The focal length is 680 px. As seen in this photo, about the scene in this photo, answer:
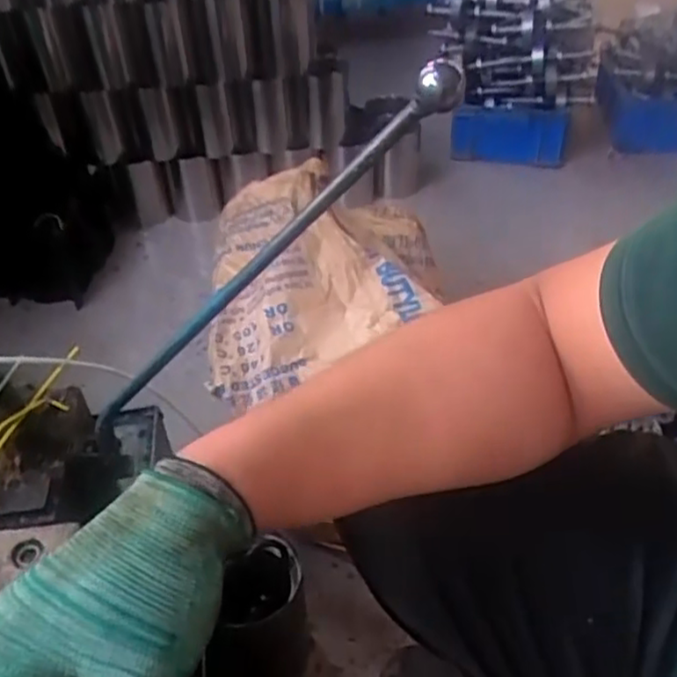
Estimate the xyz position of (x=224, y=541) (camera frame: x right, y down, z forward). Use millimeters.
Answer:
(-49, 87, 294)

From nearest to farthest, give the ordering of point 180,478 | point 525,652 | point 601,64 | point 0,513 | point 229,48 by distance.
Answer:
1. point 180,478
2. point 525,652
3. point 0,513
4. point 229,48
5. point 601,64

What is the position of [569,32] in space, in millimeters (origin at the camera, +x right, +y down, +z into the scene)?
(570, -757, 1691)

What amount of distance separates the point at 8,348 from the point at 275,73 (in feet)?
2.75

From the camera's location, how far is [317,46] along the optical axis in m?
1.53

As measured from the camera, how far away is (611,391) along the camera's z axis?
39.2cm

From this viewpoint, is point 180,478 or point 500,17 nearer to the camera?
point 180,478

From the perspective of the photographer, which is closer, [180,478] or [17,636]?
[17,636]

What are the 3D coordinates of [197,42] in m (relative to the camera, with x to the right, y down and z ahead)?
(-0.303, -0.635, 1.469)

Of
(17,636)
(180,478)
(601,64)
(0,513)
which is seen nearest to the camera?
(17,636)

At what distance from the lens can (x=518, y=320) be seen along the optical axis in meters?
0.39

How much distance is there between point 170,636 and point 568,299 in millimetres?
272

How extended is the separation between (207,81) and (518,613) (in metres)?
1.37

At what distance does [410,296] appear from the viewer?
929 millimetres

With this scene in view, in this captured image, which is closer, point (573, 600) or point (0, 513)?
point (573, 600)

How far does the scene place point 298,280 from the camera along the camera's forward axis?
95.5 centimetres

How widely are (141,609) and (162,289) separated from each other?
51.72 inches

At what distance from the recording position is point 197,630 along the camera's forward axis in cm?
27.7

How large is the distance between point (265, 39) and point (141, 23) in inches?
10.23

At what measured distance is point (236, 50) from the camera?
1507 millimetres

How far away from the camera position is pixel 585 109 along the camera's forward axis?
5.670ft

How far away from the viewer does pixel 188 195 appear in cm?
161.0

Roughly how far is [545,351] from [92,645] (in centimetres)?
26.6
